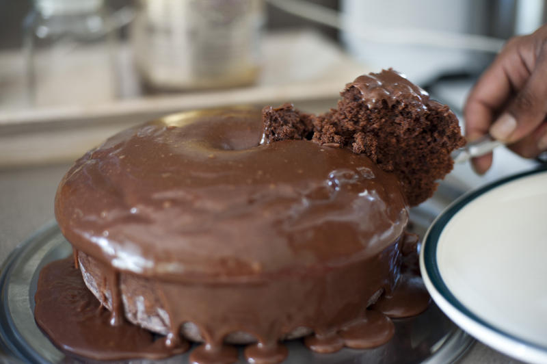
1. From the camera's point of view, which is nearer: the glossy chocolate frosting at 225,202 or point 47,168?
glossy chocolate frosting at 225,202
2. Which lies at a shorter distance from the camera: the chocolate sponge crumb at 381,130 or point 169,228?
point 169,228
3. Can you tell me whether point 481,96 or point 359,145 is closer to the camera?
point 359,145
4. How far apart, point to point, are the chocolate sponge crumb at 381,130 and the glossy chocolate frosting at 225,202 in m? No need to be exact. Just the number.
0.13
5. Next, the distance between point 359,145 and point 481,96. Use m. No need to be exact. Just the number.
0.21
